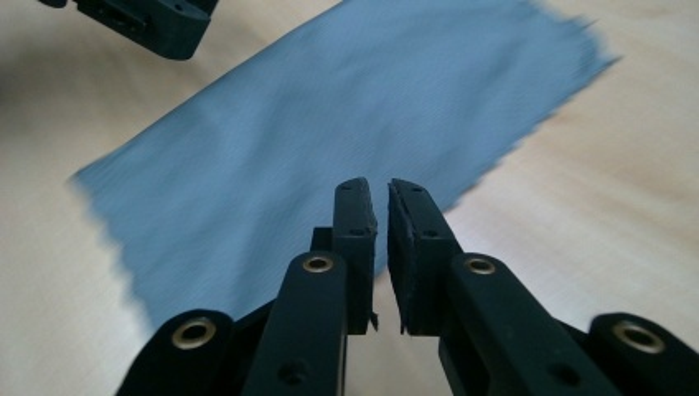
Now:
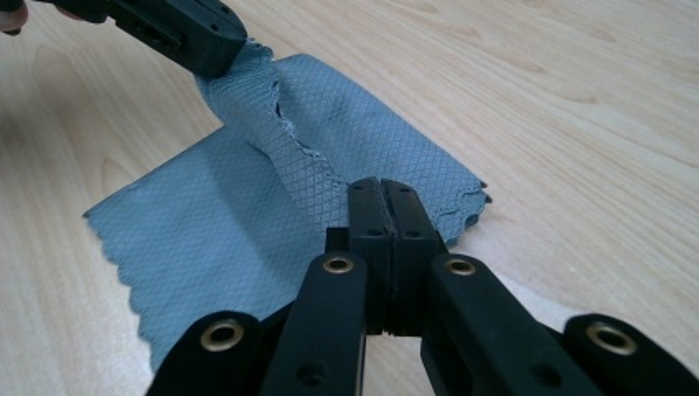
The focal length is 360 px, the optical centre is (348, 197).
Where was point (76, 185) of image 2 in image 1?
[153, 95]
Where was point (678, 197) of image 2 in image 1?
out of view
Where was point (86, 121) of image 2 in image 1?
hidden
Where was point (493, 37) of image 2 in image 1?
out of view
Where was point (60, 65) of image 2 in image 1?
out of view
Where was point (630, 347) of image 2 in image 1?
on the gripper
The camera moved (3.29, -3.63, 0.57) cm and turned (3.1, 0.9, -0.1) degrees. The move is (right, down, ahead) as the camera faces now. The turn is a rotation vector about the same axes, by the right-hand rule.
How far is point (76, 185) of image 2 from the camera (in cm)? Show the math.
Same point in image 1: (153, 95)
Lens distortion: small
Corrected for the turn = (153, 95) rotated by (-3.1, -0.9, 0.1) degrees = (149, 115)
Parallax in x = 149 − 76 = 73 px
Pixels from centre = 149 − 348 = -199 px
Depth = (focal length × move right − pixels from centre × move ahead) / parallax = (360 × 3.29 − (-199) × 0.57) / 73 = (1184.4 − (-113.43)) / 73 = 1297.83 / 73 = 17.8 cm
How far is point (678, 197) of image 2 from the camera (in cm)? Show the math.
Same point in image 1: out of view, so can't triangulate
Estimated depth ≈ 16.1 cm
